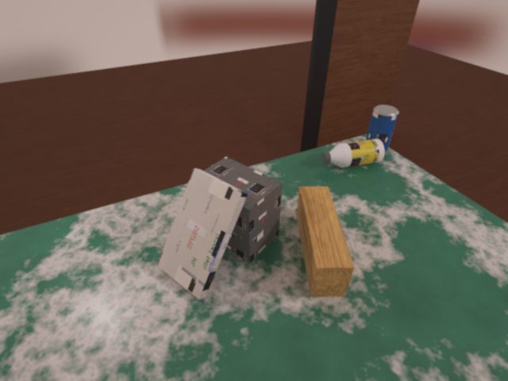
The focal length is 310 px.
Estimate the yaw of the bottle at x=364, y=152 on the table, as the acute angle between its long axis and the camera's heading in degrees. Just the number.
77
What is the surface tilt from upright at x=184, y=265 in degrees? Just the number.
37
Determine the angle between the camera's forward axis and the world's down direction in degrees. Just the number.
51
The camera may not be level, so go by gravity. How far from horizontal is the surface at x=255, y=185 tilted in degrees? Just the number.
0
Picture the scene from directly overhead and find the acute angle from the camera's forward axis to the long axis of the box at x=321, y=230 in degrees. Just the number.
1
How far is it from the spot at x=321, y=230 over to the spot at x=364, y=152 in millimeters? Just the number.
354
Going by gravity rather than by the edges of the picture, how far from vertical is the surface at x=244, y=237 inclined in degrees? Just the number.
0
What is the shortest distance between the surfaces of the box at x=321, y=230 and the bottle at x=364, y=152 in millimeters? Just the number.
173
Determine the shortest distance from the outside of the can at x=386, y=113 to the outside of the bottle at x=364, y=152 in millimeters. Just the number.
14
